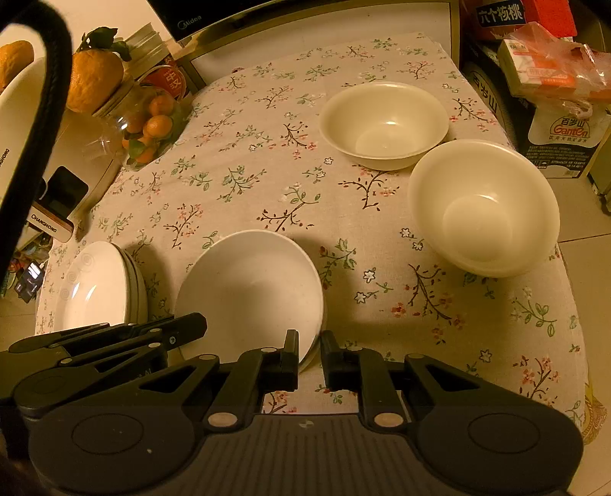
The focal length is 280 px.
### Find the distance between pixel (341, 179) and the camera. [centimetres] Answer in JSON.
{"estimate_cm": 25.5}

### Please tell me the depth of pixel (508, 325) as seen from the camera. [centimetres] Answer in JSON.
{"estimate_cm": 16.7}

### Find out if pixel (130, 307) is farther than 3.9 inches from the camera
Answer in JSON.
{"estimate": true}

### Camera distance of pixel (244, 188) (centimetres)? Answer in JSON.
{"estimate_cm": 28.7}

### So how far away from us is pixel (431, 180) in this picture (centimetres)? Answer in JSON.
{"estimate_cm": 19.7}

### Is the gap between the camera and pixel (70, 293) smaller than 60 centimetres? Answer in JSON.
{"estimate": true}

